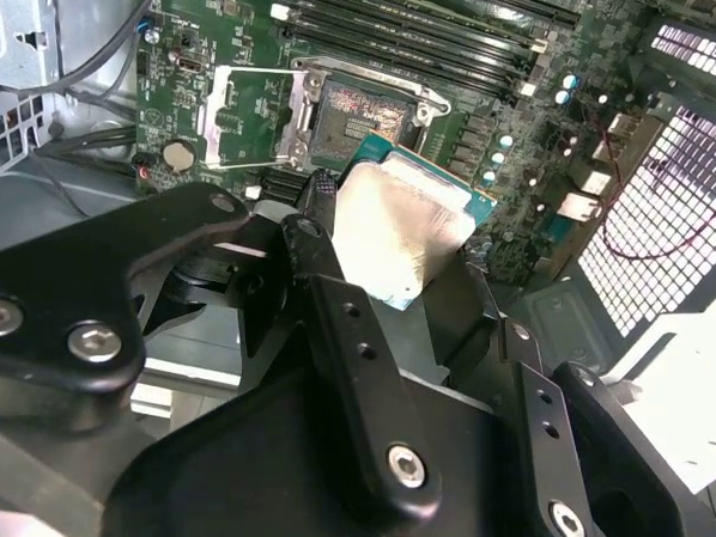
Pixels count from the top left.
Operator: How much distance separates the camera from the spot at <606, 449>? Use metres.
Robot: About 0.098 m from the camera.
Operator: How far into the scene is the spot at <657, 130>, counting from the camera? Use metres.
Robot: Roughly 0.268 m from the viewpoint.
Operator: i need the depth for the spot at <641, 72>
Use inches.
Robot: 11.0 in, roughly.
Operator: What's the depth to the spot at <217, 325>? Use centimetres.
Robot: That's 26.6 cm.
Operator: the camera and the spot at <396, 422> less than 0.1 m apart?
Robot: yes
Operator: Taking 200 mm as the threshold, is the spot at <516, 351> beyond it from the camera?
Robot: no
